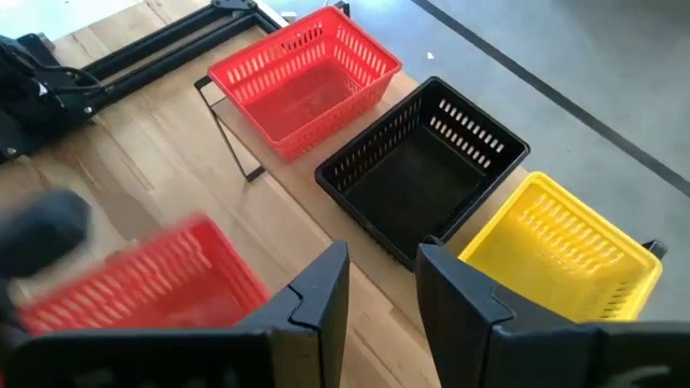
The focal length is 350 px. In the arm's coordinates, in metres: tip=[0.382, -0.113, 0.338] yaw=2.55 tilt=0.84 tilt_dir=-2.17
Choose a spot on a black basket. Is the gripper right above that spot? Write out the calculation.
Black basket: pixel (411, 177)
Going straight down, the gripper lands at: (355, 344)
Gap right in the image ≈ 0.051 m
Gap up in the image ≈ 0.144 m
Image right, in the arm's axes = (cos(yaw), sin(yaw)) = (cos(2.55), sin(2.55)) = (-0.830, 0.558)
Image up, in the arm's axes = (-sin(yaw), cos(yaw)) = (-0.558, -0.830)
Move = gap right × image right + gap up × image up = 0.051 × (-0.830, 0.558) + 0.144 × (-0.558, -0.830) = (-0.123, -0.091) m
New position = tip + move = (0.382, -0.113) + (-0.123, -0.091) = (0.259, -0.204) m
Length of the move = √((-0.123)² + (-0.091)²) = 0.153 m
Lined up (within 0.02 m)? 0.153 ≥ 0.02, so no
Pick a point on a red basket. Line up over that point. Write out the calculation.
Red basket: pixel (305, 80)
Going straight down, the gripper lands at: (355, 344)
Gap right in the image ≈ -0.063 m
Gap up in the image ≈ 0.275 m
Image right, in the arm's axes = (cos(yaw), sin(yaw)) = (cos(2.55), sin(2.55)) = (-0.830, 0.558)
Image up, in the arm's axes = (-sin(yaw), cos(yaw)) = (-0.558, -0.830)
Move = gap right × image right + gap up × image up = -0.063 × (-0.830, 0.558) + 0.275 × (-0.558, -0.830) = (-0.101, -0.263) m
New position = tip + move = (0.382, -0.113) + (-0.101, -0.263) = (0.281, -0.376) m
Length of the move = √((-0.101)² + (-0.263)²) = 0.282 m
Lined up to begin with (within 0.02 m)? 0.282 ≥ 0.02, so no
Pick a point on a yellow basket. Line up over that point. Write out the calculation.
Yellow basket: pixel (547, 248)
Going straight down, the gripper lands at: (355, 344)
Gap right in the image ≈ 0.171 m
Gap up in the image ≈ 0.070 m
Image right, in the arm's axes = (cos(yaw), sin(yaw)) = (cos(2.55), sin(2.55)) = (-0.830, 0.558)
Image up, in the arm's axes = (-sin(yaw), cos(yaw)) = (-0.558, -0.830)
Move = gap right × image right + gap up × image up = 0.171 × (-0.830, 0.558) + 0.070 × (-0.558, -0.830) = (-0.181, 0.037) m
New position = tip + move = (0.382, -0.113) + (-0.181, 0.037) = (0.201, -0.076) m
Length of the move = √((-0.181)² + 0.037²) = 0.185 m
Lined up to begin with (within 0.02 m)? 0.185 ≥ 0.02, so no
